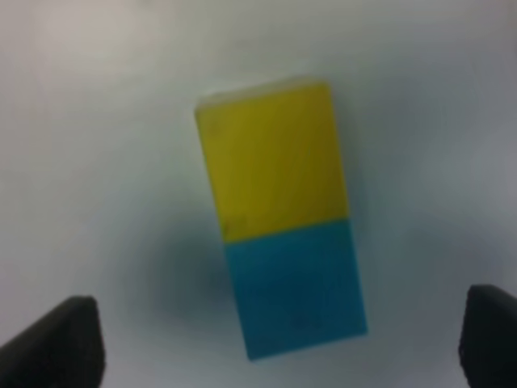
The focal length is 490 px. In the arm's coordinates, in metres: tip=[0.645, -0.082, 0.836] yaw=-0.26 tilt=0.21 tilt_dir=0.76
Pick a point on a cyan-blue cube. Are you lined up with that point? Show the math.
Cyan-blue cube: at (295, 286)
Spot straight below the gripper: (251, 264)
Gap right in the picture ≈ 0.015 m
Gap up in the picture ≈ -0.009 m
Picture right, in the arm's axes = (cos(yaw), sin(yaw)) = (cos(-0.26), sin(-0.26)) = (0.966, -0.257)
Picture up, in the arm's axes = (-sin(yaw), cos(yaw)) = (0.257, 0.966)
Move = gap right × picture right + gap up × picture up = 0.015 × (0.966, -0.257) + (-0.009) × (0.257, 0.966) = (0.012, -0.013) m
Target = tip + move = (0.645, -0.082) + (0.012, -0.013) = (0.657, -0.095) m
Length of the move = √(0.012² + (-0.013)²) = 0.018 m
Lined up (within 0.02 m)? 0.018 < 0.02, so yes
